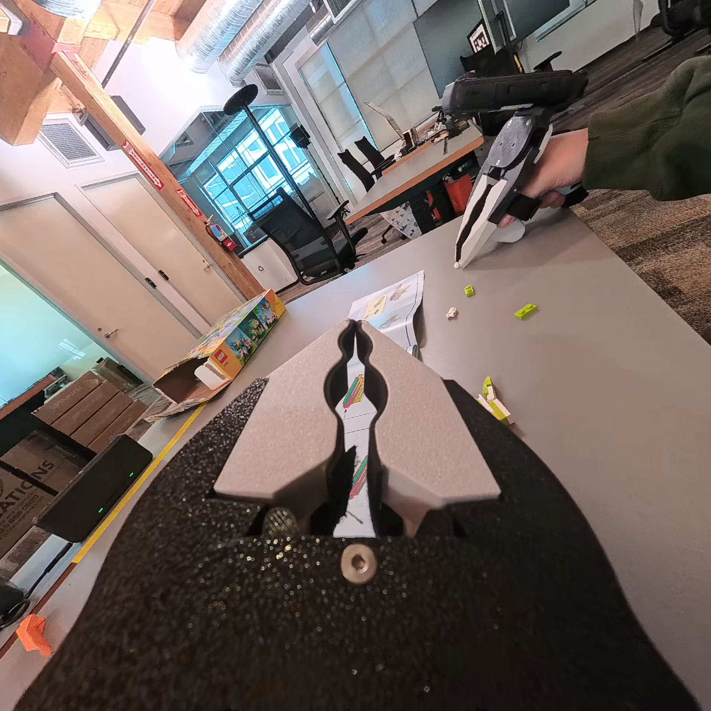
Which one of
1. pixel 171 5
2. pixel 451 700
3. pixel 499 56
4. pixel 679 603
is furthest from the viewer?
pixel 171 5

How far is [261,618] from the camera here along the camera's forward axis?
44 millimetres

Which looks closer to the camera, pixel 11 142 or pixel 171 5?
pixel 11 142

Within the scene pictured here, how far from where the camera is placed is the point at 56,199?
3.456 meters

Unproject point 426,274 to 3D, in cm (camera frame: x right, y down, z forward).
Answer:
(10.2, -11.7, 43.6)

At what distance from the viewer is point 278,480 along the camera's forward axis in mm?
67

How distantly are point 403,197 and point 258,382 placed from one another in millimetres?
1718

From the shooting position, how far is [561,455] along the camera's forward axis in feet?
0.526

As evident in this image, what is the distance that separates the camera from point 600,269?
9.88 inches

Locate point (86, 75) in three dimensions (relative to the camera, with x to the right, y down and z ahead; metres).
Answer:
(-2.441, -2.544, 2.722)

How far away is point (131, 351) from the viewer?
3688 mm

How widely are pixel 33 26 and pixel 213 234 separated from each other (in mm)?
1944

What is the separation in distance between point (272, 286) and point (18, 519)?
12.035 ft

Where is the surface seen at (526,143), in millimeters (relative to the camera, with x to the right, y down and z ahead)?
(167, -208, 295)

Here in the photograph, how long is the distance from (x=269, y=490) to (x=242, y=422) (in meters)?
0.023

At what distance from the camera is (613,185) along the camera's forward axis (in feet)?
0.992

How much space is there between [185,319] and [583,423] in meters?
4.878

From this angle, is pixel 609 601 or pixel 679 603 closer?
pixel 609 601

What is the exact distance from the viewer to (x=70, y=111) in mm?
3735

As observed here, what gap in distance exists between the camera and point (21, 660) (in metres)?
0.274

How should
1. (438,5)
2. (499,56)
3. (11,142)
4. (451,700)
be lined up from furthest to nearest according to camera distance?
(438,5) > (11,142) > (499,56) > (451,700)

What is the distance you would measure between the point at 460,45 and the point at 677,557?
6.048 meters

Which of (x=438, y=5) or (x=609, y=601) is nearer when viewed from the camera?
(x=609, y=601)
